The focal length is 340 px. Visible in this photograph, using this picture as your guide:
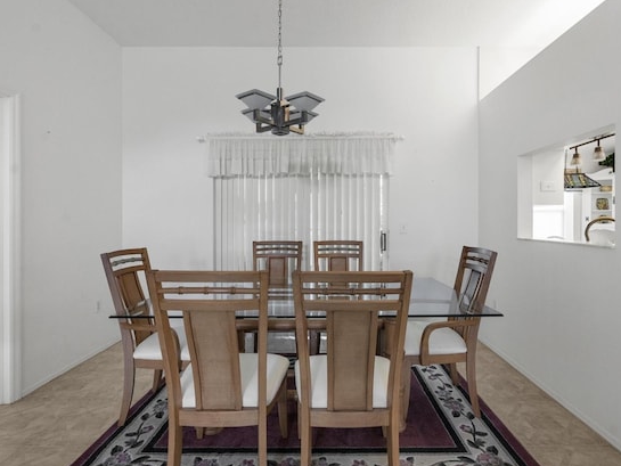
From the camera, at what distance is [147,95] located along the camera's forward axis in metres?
3.62

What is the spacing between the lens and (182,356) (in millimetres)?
1877

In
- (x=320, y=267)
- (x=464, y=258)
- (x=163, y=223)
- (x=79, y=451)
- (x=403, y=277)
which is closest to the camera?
(x=403, y=277)

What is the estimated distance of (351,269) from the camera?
310cm

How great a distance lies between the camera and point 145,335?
2.10 m

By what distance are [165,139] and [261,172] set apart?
1.10 m

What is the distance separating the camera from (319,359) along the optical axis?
64.1 inches

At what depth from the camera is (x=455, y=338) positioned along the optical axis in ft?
6.36

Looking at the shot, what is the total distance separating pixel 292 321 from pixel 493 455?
1235 millimetres

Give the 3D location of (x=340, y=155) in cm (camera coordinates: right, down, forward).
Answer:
(31, -80, 345)

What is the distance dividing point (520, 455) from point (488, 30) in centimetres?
340

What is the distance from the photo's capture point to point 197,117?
11.8ft

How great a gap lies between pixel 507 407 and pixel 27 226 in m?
3.52

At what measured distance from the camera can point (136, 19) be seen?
311 centimetres

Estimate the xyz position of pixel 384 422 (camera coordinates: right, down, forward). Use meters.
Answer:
(0.31, 0.78, 1.37)

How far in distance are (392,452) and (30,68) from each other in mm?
3363

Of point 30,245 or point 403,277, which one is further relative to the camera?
point 30,245

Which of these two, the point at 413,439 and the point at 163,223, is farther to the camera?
the point at 163,223

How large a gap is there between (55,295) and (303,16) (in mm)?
3100

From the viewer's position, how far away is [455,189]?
11.4ft

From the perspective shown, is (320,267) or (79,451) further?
(320,267)

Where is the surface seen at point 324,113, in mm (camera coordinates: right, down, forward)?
(151, -1255, 3504)

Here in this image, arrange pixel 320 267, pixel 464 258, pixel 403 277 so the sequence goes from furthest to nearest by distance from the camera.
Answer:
1. pixel 320 267
2. pixel 464 258
3. pixel 403 277
